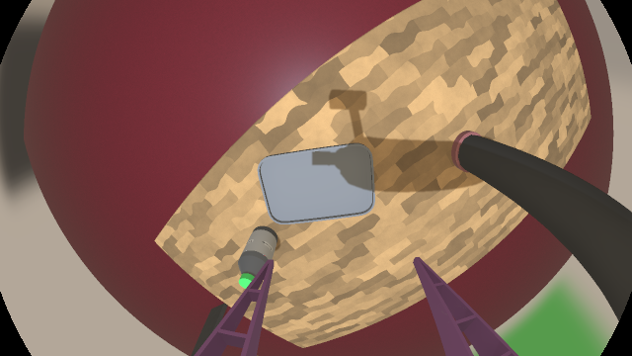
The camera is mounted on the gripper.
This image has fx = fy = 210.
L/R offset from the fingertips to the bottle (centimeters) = left: 13
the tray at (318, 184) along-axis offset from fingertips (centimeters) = 29
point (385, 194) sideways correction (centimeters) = right: 12
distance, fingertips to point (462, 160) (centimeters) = 38
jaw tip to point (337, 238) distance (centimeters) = 36
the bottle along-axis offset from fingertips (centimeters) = 20
